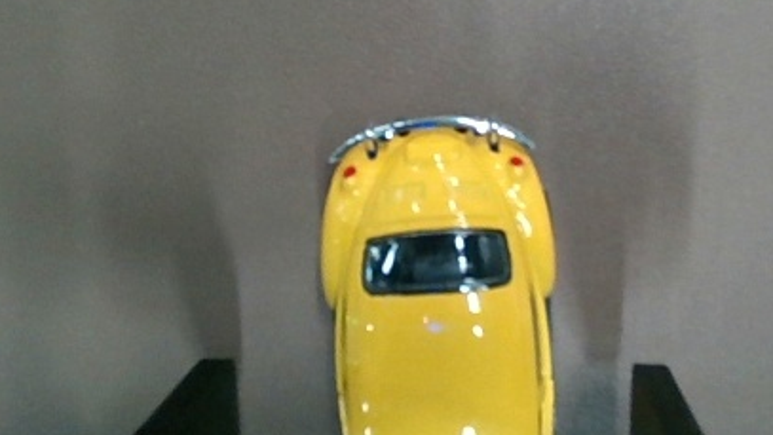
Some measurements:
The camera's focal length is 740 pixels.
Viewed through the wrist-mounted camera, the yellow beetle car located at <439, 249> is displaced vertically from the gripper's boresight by 4.3 cm up.
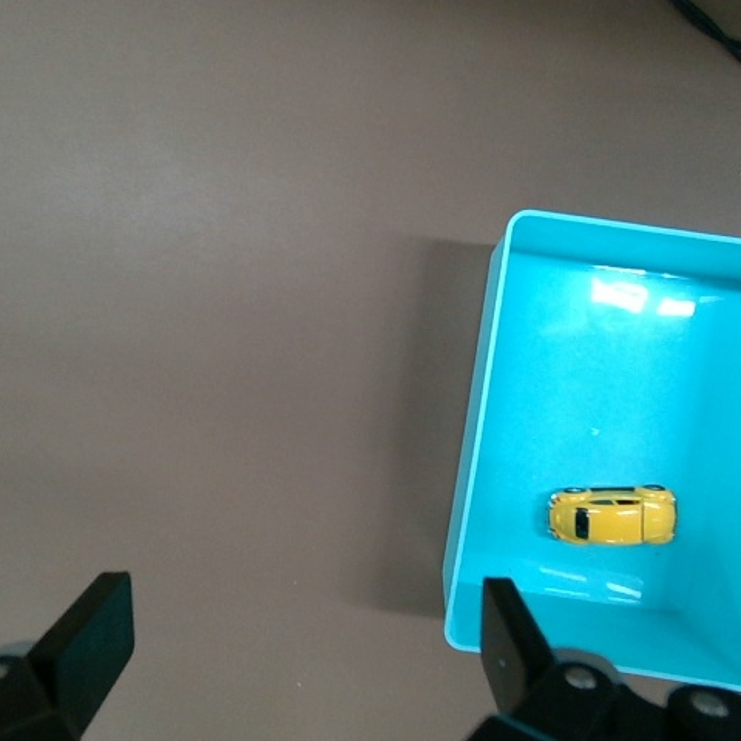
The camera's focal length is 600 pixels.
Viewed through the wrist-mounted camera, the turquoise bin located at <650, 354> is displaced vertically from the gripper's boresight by 3.6 cm up.
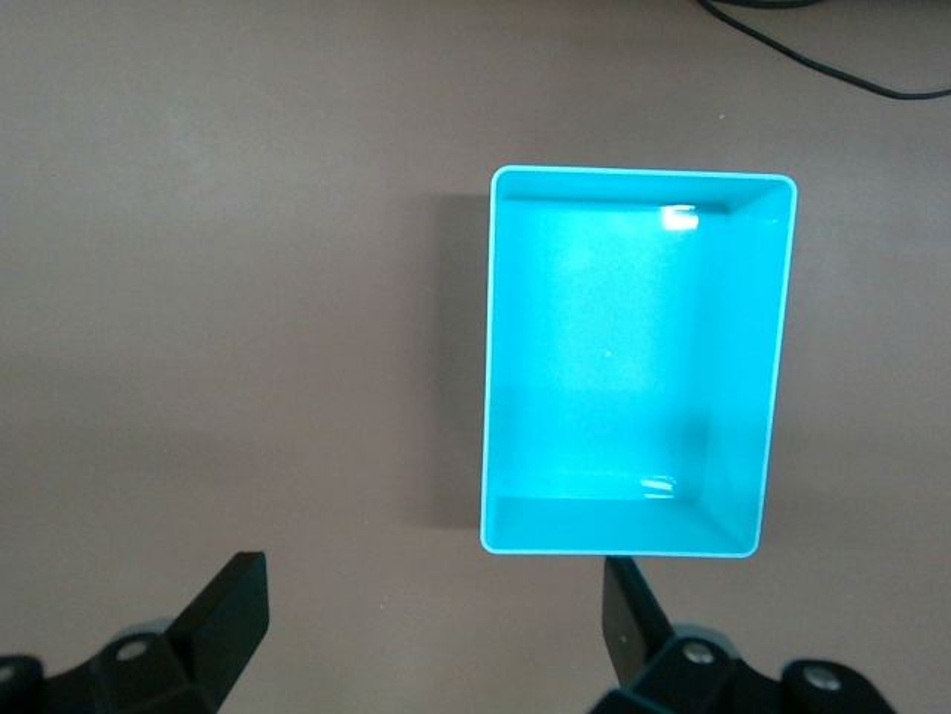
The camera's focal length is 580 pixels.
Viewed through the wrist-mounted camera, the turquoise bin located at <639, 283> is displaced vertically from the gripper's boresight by 8.7 cm up.
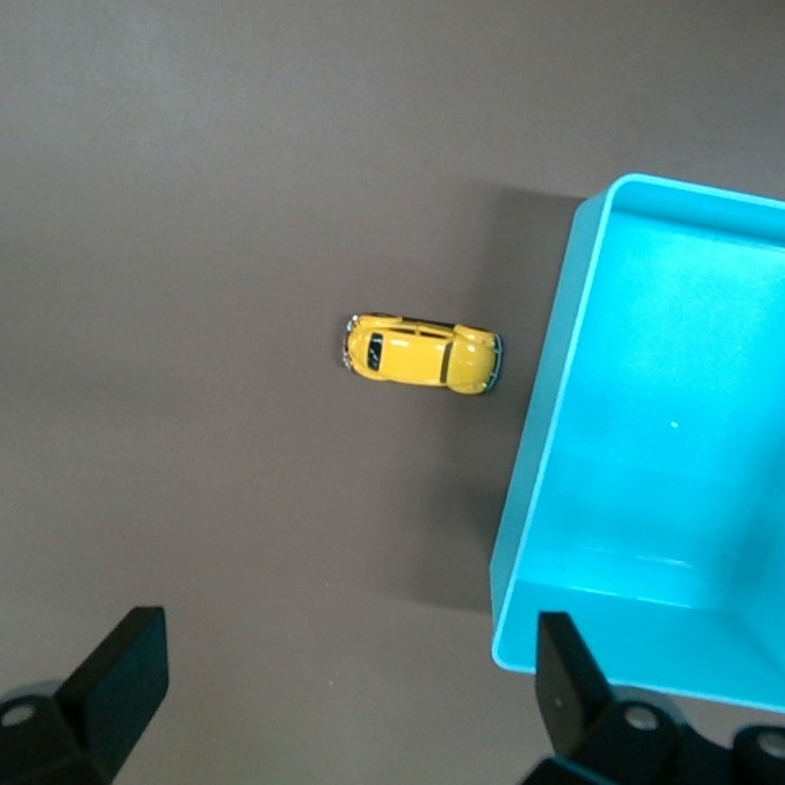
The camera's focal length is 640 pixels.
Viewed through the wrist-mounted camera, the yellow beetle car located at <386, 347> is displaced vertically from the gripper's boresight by 6.1 cm up.
